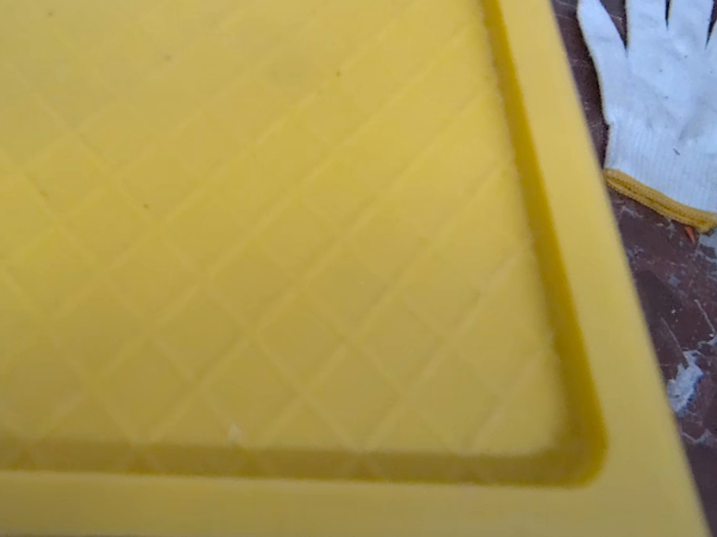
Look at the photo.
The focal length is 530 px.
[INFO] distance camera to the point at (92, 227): 73 millimetres
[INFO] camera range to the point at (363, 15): 101 millimetres
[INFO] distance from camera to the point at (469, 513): 75 millimetres
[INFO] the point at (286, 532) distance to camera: 67 millimetres
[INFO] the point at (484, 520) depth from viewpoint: 75 millimetres
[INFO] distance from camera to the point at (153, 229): 76 millimetres
